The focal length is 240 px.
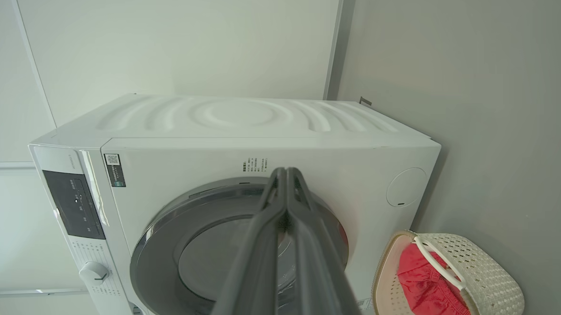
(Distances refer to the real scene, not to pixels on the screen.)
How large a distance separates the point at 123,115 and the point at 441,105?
0.779m

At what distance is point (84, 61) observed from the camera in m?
0.894

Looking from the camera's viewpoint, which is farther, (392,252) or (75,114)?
(75,114)

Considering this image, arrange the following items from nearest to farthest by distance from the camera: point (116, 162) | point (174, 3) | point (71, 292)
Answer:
point (116, 162) < point (174, 3) < point (71, 292)

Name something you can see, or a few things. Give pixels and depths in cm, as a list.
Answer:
- basket (487,272): 37.9 cm
- machine (240,125): 52.6 cm

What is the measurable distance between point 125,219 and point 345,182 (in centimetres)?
45.8

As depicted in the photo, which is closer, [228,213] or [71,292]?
[228,213]

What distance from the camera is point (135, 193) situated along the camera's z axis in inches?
17.39

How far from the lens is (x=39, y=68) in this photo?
2.889ft

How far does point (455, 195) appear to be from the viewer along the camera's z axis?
20.76 inches

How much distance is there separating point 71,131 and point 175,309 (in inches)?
17.93

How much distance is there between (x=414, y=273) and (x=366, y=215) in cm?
14.9

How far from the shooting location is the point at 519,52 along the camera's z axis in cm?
41.1

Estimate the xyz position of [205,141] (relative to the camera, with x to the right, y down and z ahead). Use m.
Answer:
(-0.143, -0.031, 0.444)

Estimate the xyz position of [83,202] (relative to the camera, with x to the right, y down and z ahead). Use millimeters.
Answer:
(-397, 90, 448)

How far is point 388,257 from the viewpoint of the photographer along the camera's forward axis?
496 mm

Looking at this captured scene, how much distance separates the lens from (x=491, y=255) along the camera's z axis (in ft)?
1.409

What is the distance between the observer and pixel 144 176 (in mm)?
432
